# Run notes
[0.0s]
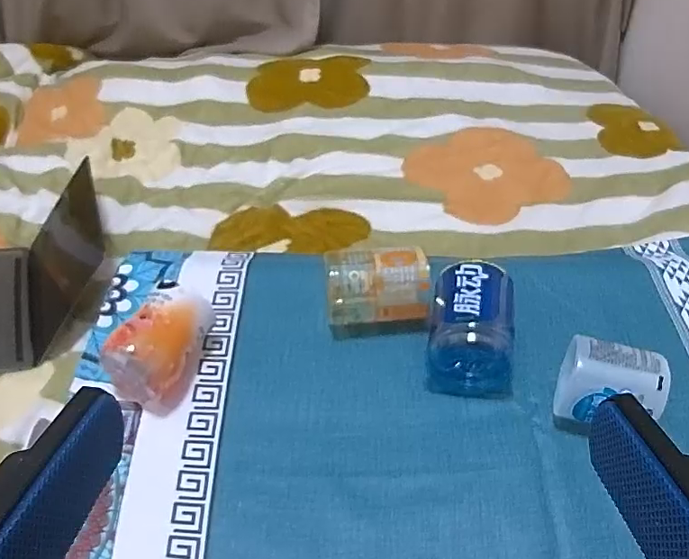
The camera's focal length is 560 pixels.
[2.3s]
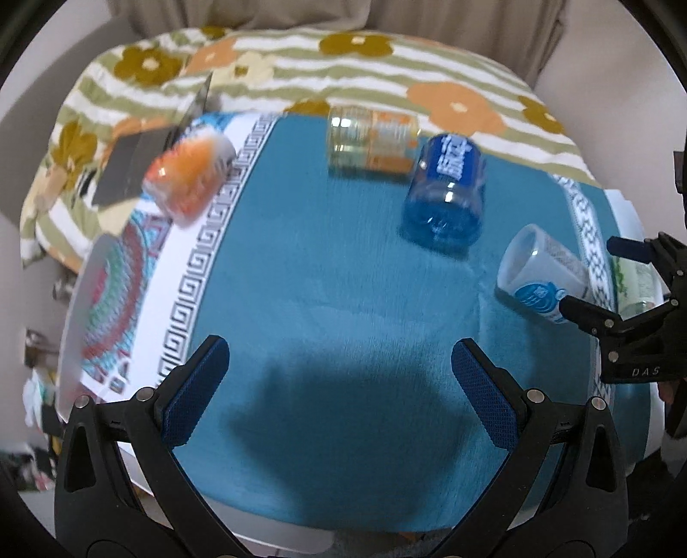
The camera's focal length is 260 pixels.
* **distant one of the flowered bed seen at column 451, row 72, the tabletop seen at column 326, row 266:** The flowered bed
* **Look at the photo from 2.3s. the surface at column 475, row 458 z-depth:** 14.9 cm
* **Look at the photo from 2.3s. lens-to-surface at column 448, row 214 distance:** 17.9 cm
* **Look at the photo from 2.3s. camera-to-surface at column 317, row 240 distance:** 21.9 cm
